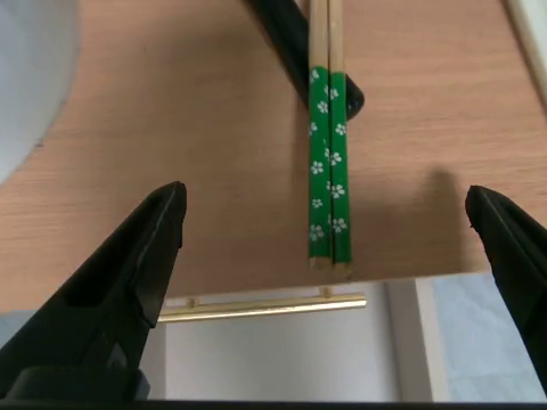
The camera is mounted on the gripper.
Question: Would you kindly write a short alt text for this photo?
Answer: A pair of green floral chopsticks rests across a black handle on a wooden surface, between two black gripper fingers.

Question: how far the spot at pixel (54,23) from the point @ (279,33)
No need to be exact. Tell me briefly.
Answer: Around 95 mm, point to point.

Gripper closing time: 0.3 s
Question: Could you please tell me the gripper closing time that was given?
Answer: 0.3 s

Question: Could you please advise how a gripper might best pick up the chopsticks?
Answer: Grip both gently across their sides.

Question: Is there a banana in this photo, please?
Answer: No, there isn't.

